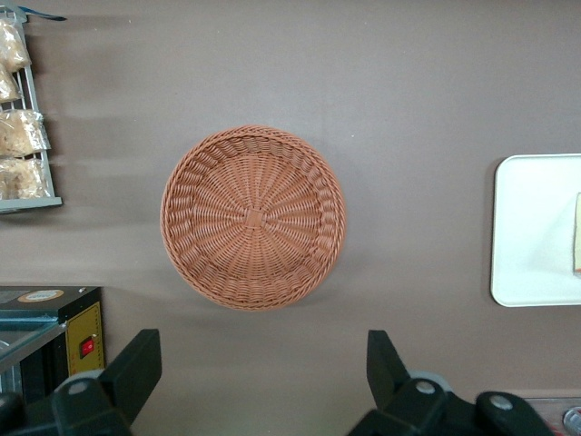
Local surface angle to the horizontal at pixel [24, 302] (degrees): 89 degrees
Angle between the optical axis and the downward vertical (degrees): 6 degrees
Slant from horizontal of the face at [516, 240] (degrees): 0 degrees
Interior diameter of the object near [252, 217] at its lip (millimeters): 273 mm
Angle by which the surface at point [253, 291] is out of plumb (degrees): 37 degrees
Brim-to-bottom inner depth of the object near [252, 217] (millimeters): 45 mm
